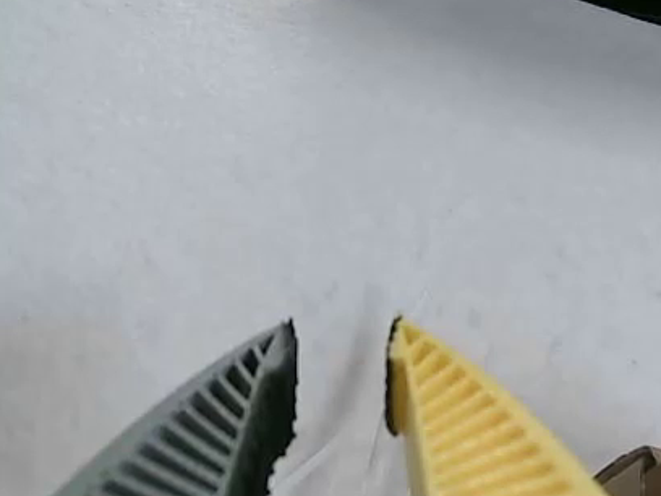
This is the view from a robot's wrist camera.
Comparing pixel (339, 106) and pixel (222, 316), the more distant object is pixel (339, 106).
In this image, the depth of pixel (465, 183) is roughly 317 mm.
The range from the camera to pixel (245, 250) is 282 mm.
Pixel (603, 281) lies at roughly 299 mm from the camera.
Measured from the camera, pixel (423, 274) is 287 mm away.
